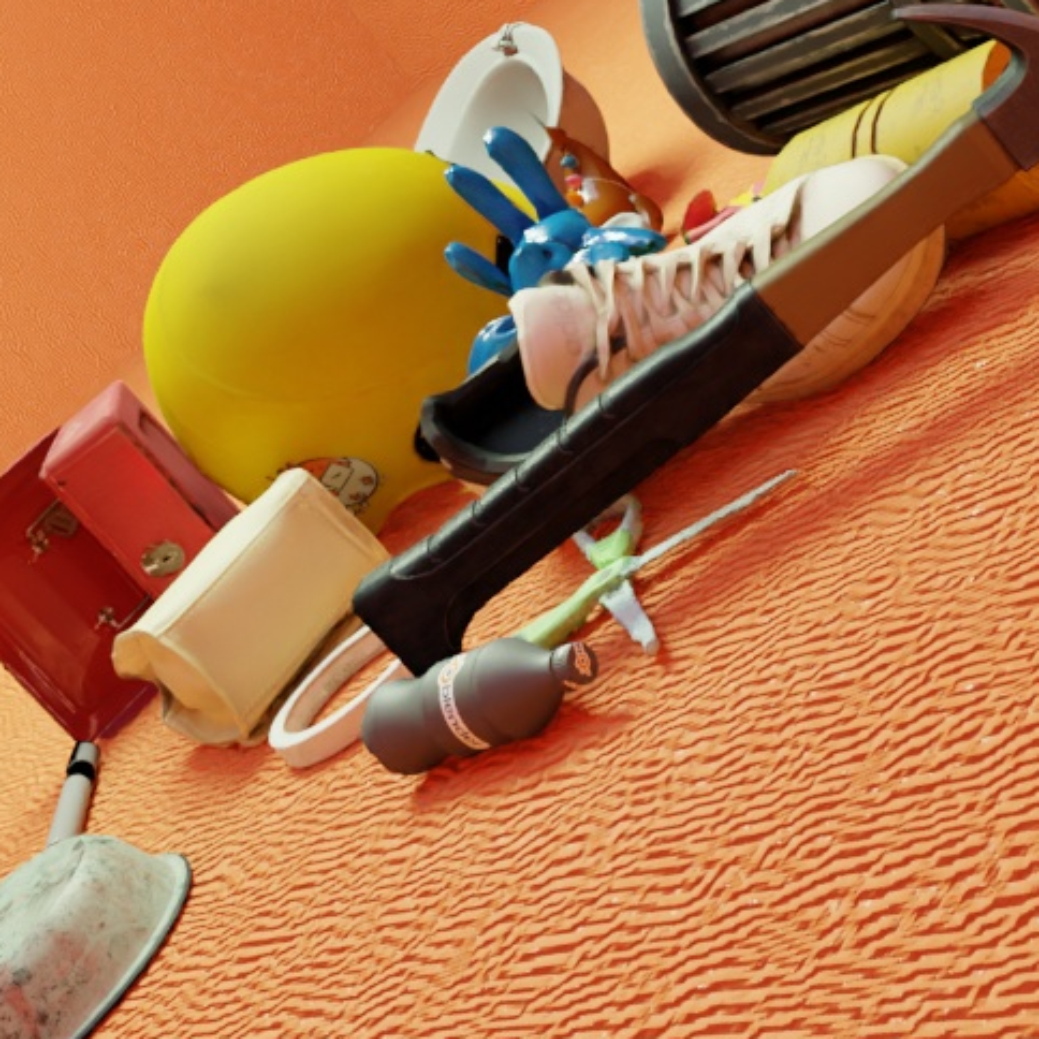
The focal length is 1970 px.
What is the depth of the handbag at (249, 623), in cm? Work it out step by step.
Edges: (356, 516), (163, 718)
Real span across the view ≈ 13.7 cm
Span in the image = √((356 − 163)² + (718 − 516)²) = 279 px
Depth = focal length × real span ÷ span in the image = 1970 × 13.7 ÷ 279 = 96.7 cm
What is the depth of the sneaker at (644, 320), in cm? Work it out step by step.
Edges: (424, 436), (942, 230)
Real span across the view ≈ 22.4 cm
Span in the image = √((942 − 424)² + (436 − 230)²) = 557 px
Depth = focal length × real span ÷ span in the image = 1970 × 22.4 ÷ 557 = 79.2 cm
